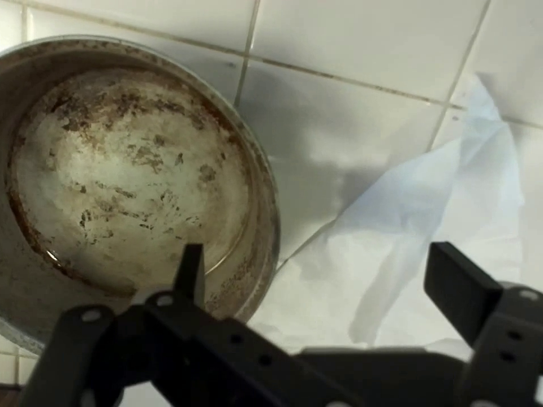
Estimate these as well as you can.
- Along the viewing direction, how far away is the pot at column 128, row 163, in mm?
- 225 millimetres
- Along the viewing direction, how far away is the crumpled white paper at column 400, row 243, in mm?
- 249 millimetres
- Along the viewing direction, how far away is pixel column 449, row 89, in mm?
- 229 millimetres
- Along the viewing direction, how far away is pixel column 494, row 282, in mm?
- 133 millimetres
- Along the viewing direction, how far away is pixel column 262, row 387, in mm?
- 77 millimetres
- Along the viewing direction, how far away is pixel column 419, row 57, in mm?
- 222 millimetres
